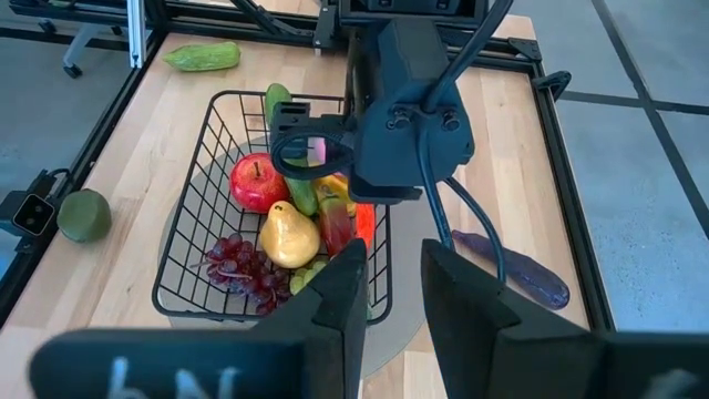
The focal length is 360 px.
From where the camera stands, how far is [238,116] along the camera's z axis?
60.5cm

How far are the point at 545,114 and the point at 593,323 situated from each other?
0.366m

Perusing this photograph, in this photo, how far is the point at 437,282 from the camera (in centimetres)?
8.8

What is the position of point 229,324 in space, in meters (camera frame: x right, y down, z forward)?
(-0.150, 0.154, 0.432)

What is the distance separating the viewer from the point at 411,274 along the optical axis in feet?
1.571

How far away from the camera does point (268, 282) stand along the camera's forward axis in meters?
0.418

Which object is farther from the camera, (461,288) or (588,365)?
(461,288)

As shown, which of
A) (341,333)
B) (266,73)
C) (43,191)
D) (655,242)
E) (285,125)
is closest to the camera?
(341,333)

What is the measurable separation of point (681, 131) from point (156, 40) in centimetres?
252.5

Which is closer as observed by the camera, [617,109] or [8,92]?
[8,92]

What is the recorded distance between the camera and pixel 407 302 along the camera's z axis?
459mm

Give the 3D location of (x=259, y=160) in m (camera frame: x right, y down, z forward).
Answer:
(-0.122, -0.050, 0.469)

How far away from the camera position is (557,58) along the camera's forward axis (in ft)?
7.194

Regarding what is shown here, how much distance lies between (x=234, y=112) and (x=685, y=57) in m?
3.011

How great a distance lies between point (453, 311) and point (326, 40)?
69.6 centimetres

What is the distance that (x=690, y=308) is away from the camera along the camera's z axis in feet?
4.596

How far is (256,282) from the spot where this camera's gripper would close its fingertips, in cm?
33.6

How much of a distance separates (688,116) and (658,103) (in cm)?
16.5

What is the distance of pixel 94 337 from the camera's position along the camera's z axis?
0.034 meters

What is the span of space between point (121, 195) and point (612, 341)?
605 mm

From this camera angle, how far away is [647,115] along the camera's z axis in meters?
1.979

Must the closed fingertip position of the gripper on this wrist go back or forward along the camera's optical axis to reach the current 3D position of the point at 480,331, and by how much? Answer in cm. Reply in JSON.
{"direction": "back", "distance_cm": 4.4}

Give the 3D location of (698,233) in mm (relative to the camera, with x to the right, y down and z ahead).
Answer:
(1571, 159, 1591)

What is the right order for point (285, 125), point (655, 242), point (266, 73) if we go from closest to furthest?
point (285, 125)
point (266, 73)
point (655, 242)

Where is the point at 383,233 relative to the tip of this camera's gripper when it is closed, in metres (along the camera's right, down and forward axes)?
(0.034, 0.031, 0.396)

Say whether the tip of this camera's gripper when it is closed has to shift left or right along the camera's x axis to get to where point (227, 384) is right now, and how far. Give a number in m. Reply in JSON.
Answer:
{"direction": "left", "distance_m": 0.023}

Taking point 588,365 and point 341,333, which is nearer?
point 588,365
